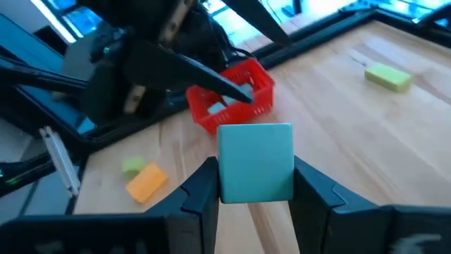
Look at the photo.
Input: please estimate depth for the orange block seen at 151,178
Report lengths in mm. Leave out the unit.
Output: 386
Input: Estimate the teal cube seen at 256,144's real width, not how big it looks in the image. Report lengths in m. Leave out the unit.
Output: 0.030
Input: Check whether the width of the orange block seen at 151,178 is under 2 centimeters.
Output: No.
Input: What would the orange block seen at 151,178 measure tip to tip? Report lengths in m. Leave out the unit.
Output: 0.060
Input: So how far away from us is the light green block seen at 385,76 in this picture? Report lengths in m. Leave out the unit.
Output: 0.375
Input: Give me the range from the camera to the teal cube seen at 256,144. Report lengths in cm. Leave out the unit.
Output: 9.2
